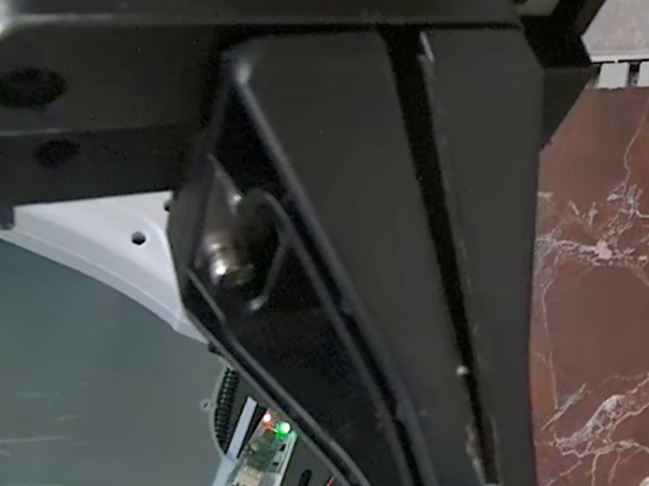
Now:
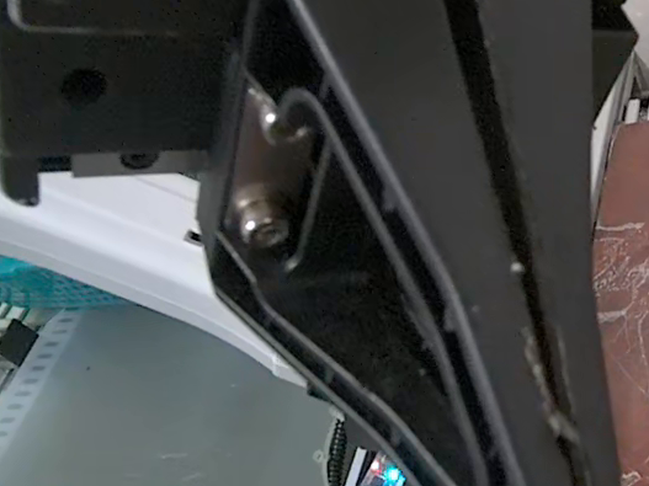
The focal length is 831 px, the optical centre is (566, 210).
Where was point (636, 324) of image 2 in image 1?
[540, 293]
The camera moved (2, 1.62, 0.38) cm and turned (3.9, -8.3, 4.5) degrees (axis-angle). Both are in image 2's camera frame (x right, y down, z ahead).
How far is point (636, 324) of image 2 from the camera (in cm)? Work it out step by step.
Same point in image 1: (540, 293)
Lens distortion: small, but non-square pixels can throw off triangulation
Depth by eye ~ 50.0 cm
